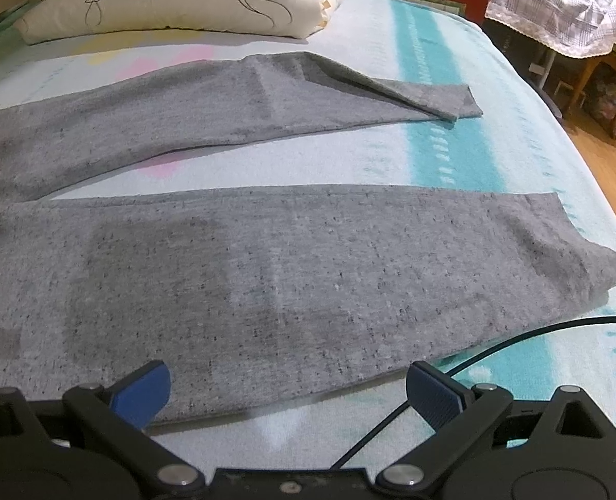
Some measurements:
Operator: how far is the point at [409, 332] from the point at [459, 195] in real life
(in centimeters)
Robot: 15.8 centimetres
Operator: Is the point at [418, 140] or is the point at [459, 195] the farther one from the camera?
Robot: The point at [418, 140]
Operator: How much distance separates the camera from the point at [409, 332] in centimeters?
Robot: 22.7 centimetres
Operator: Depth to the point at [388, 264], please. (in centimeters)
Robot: 26.3 centimetres
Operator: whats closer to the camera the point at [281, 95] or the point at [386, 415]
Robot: The point at [386, 415]
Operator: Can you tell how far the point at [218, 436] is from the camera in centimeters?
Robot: 17.8 centimetres
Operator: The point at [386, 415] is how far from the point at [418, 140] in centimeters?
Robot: 29.1 centimetres
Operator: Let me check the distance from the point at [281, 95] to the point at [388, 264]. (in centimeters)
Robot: 24.7 centimetres
